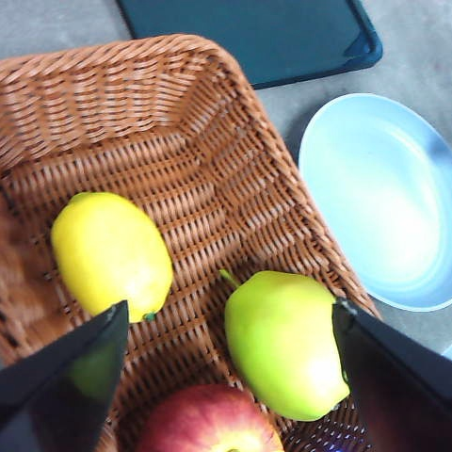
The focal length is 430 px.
which way in the cam pic up or down so the jaws face the basket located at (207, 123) -> up
which way in the cam pic up or down so the jaws face the green apple -> down
how much further does the gripper need to advance to be level with the basket
(Unit: mm) Leave out the unit. -> 205
From fingertips to the lemon, what's the distance (mm)? Leave out the unit. -> 106
Lateral shift needed to align the end effector with the basket (mm)? Leave out the unit. Count right as positive. -> -18
Find the depth of the green apple. (Unit: mm) Leave out the unit. -> 234
How far left or right of the fingertips is the green apple (mm)? Leave out the unit. Positive means right. -> +28
